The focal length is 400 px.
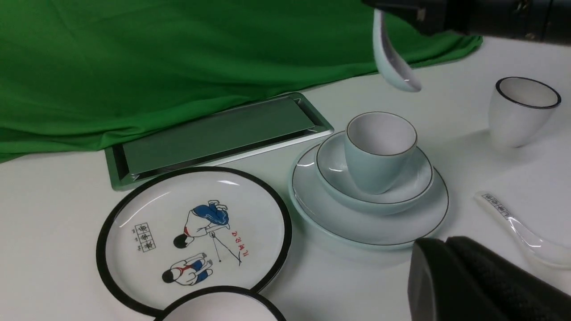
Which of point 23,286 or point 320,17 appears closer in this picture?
point 23,286

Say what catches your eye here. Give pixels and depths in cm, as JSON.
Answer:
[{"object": "black-rimmed cup", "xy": [522, 112], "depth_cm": 49.5}, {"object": "spoon", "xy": [393, 67], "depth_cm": 27.8}]

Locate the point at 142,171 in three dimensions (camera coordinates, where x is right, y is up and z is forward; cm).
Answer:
(-17.5, -0.7, 49.2)

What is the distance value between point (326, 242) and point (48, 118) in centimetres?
37.5

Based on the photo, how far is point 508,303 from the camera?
8.6cm

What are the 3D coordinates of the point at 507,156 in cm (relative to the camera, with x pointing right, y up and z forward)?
(29.3, 1.2, 53.9)

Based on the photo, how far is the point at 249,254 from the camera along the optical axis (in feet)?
1.313

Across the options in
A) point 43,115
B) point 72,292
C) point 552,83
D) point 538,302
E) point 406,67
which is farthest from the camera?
point 552,83

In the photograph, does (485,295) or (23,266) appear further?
(23,266)

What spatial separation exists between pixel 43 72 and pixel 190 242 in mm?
272

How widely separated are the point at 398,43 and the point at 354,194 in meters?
0.345

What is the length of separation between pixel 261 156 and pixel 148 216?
162 millimetres

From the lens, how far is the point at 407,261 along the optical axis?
40.8 cm

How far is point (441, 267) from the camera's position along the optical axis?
0.098 meters

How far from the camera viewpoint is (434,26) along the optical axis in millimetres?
287

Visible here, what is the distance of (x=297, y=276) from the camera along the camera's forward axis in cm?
39.1

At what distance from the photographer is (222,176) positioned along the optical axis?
1.527ft

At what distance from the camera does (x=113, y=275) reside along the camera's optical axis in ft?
1.198
